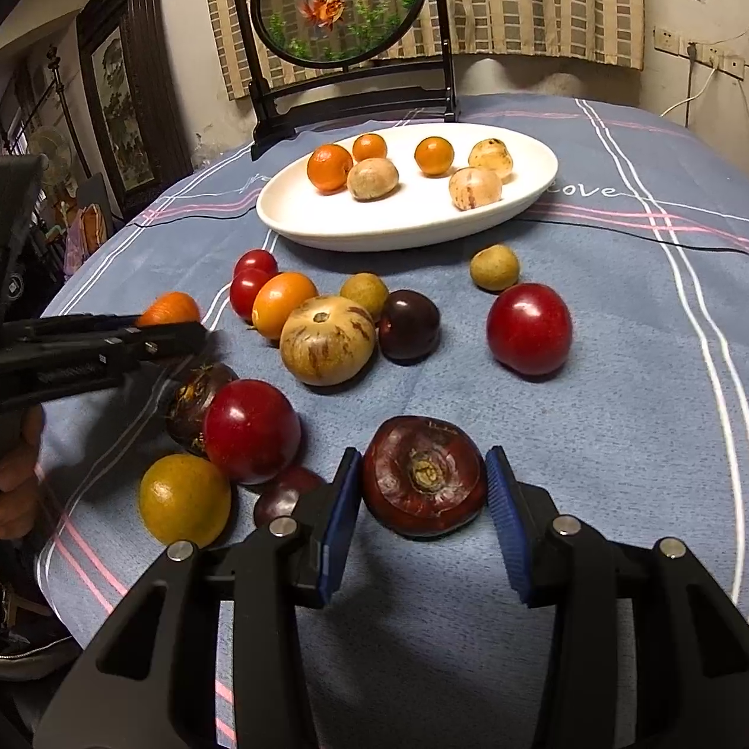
Q1. left or right: which way does the yellow fruit located at (182, 492) go to reach the brown chestnut-like fruit located at (423, 469)?
A1. right

Q2. To head to the big red fruit located at (528, 321), should the yellow fruit located at (182, 492) move down or up in the image?
A2. up

Q3. Which horizontal direction in the frame leads the yellow fruit located at (182, 492) to the big red fruit located at (528, 321)?
A3. right

Q4. Is the big red fruit located at (528, 321) narrower than a width of 2 centimetres? True or false?
A4. false

